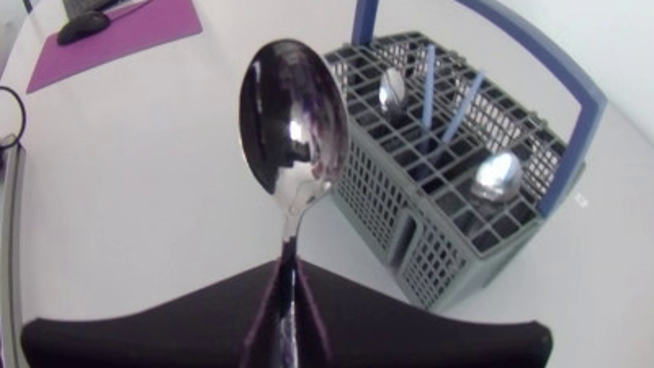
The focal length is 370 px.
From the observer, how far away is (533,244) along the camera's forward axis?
338mm

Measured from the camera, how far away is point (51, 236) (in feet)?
1.064

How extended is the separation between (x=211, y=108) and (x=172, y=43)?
214 mm

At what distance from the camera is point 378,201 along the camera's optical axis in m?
0.283

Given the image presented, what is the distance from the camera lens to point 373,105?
0.286 metres

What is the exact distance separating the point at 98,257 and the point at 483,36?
67.7 centimetres

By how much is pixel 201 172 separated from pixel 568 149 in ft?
1.123

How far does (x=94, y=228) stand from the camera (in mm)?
335

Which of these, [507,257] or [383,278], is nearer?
[507,257]

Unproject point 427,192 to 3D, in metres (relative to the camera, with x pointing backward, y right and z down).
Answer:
(-0.236, 0.065, 0.006)

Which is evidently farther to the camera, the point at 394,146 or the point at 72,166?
the point at 72,166

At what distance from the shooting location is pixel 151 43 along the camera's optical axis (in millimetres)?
562

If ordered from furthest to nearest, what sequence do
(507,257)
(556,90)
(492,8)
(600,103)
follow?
(556,90) > (507,257) > (492,8) > (600,103)

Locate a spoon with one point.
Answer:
[293,141]

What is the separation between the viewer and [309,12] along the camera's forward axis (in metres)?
0.628

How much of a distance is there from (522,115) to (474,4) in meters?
0.127

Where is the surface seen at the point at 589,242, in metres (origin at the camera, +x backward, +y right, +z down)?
(-0.338, 0.296, 0.068)

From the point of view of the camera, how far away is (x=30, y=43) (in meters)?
0.618
